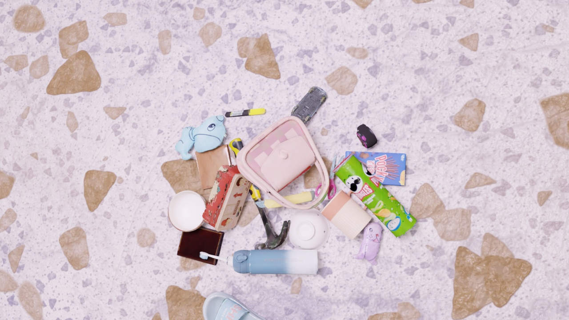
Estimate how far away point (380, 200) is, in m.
0.992
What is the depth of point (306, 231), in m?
1.044
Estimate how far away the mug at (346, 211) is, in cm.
105.8
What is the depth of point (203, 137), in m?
1.148
